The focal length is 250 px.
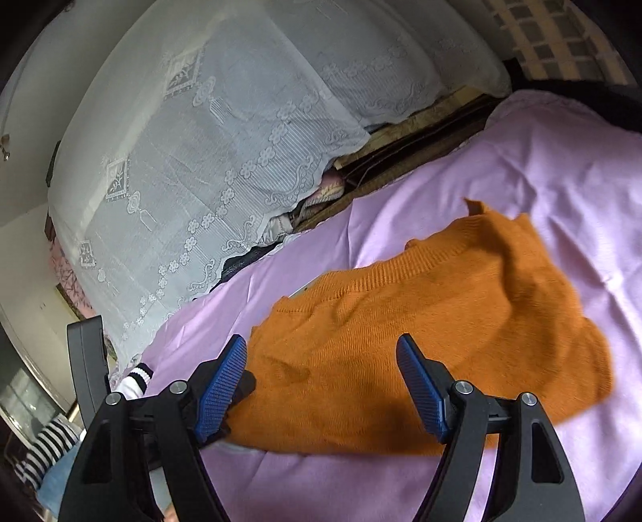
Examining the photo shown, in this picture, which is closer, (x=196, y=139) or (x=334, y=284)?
(x=334, y=284)

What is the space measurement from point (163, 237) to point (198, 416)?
0.84 metres

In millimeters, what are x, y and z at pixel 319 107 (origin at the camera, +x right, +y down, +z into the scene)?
(-6, -355, 448)

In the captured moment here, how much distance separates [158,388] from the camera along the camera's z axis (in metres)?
0.40

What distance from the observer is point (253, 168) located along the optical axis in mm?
568

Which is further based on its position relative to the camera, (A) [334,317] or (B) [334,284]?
(B) [334,284]

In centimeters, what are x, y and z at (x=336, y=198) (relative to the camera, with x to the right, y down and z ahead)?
(3.5, -18.7, 60.4)

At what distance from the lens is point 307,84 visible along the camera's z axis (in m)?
0.42

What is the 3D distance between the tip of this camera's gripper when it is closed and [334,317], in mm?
97

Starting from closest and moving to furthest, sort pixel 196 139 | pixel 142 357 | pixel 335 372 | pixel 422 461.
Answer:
pixel 422 461 < pixel 335 372 < pixel 196 139 < pixel 142 357

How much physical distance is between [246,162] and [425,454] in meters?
0.65

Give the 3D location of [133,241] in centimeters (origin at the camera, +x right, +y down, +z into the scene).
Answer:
(-70.3, -11.7, 72.1)

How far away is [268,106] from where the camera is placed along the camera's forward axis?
472 millimetres

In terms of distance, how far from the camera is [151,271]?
0.78 metres

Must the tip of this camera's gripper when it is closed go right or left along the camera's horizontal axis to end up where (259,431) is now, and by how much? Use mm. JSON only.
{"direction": "left", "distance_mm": 52}

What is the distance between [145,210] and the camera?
0.67 m

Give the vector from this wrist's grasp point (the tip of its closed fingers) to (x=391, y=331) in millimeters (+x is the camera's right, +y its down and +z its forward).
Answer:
(47, 5, 37)

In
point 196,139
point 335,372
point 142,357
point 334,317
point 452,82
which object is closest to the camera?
point 335,372

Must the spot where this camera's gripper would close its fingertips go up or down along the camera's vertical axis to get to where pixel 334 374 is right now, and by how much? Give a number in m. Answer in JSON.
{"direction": "down", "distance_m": 0.036}

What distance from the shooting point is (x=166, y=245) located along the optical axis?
2.386ft

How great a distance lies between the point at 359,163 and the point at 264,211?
0.903 ft

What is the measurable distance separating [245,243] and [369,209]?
449mm

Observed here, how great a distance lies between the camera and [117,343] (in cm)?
89.4

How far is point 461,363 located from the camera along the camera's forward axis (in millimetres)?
122

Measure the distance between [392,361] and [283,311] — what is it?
17.0cm

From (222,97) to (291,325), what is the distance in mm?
600

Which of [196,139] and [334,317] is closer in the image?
[334,317]
